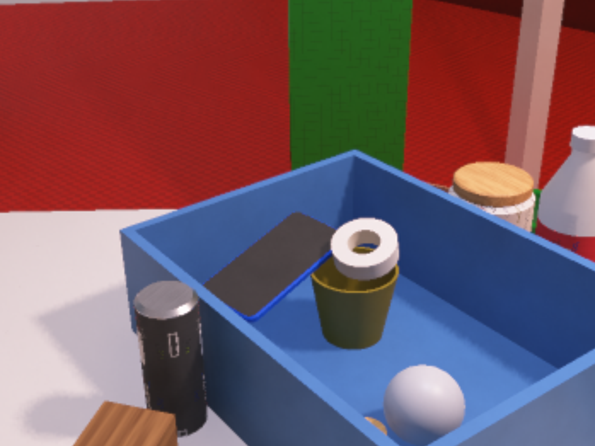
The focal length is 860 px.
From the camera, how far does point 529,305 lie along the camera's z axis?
0.828 meters

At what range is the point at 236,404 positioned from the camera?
0.728m

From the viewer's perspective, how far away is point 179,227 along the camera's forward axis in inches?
33.74

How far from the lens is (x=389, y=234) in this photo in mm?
825

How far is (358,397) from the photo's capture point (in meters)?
0.787

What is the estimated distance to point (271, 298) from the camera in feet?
2.618

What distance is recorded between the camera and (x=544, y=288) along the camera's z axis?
806mm

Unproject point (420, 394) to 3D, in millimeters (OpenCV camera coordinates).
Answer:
(97, 138, 699)

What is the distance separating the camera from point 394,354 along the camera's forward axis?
84.2 centimetres

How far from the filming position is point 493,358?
2.748 ft
